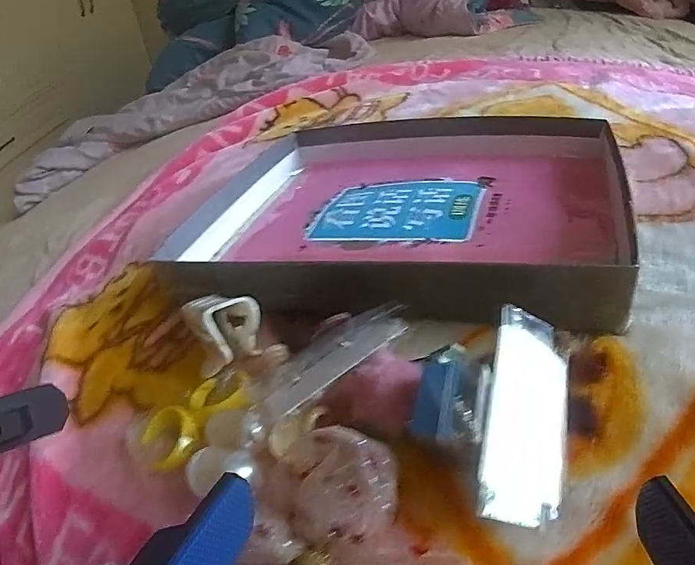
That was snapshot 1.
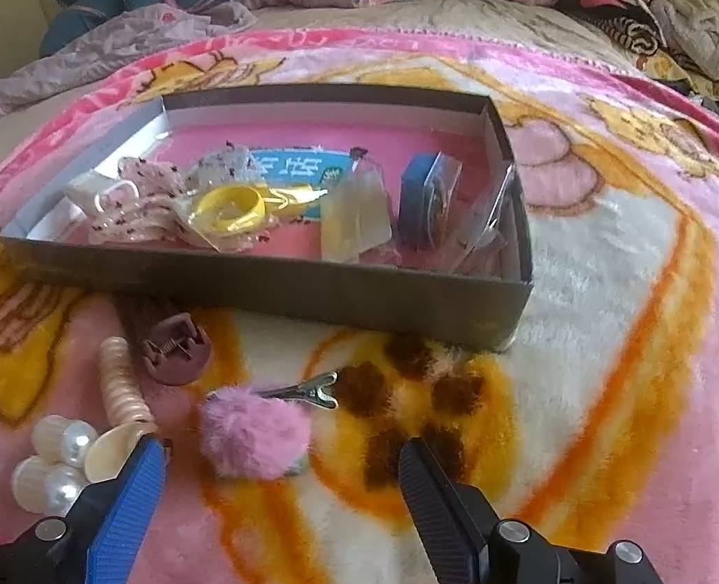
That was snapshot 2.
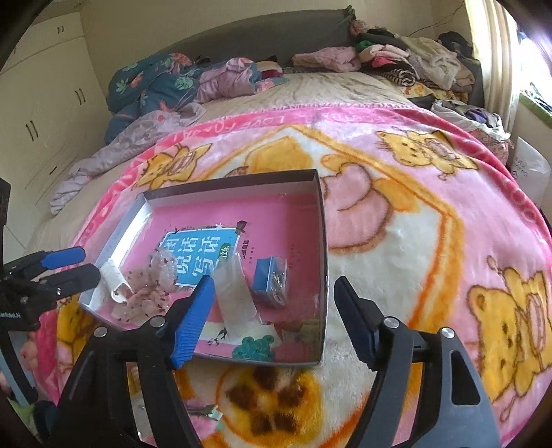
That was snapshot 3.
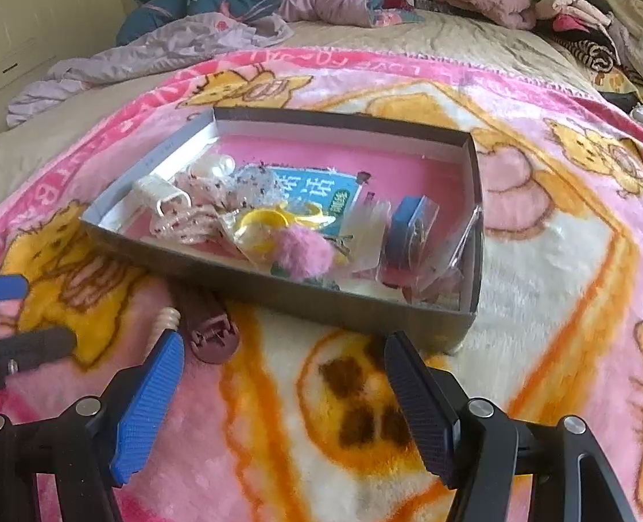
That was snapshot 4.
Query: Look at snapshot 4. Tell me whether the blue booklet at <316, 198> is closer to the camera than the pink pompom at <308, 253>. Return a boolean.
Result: False
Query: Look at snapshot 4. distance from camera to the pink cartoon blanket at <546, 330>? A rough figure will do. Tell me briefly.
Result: About 8 in.
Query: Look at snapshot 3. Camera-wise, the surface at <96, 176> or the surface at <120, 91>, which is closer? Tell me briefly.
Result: It looks like the surface at <96, 176> is nearer.
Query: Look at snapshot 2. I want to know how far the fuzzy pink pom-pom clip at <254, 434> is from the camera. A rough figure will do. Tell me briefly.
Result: The fuzzy pink pom-pom clip at <254, 434> sits about 5 in away.
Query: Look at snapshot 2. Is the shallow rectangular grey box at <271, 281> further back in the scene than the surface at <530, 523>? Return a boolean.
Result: True
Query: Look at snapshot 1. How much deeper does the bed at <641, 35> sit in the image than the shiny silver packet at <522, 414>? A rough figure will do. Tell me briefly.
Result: 29 in more distance.
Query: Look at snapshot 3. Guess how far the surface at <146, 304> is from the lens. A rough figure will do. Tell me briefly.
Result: It's 7 in away.
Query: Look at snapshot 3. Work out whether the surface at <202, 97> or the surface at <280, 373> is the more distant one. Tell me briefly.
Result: The surface at <202, 97>, it's more distant.
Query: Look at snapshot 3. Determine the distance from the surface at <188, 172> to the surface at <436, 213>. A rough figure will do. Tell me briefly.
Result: Looks like 17 in.
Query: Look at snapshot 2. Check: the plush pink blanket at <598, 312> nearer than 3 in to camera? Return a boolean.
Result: False
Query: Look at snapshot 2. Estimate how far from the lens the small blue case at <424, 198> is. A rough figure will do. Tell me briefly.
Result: That's 8 in.
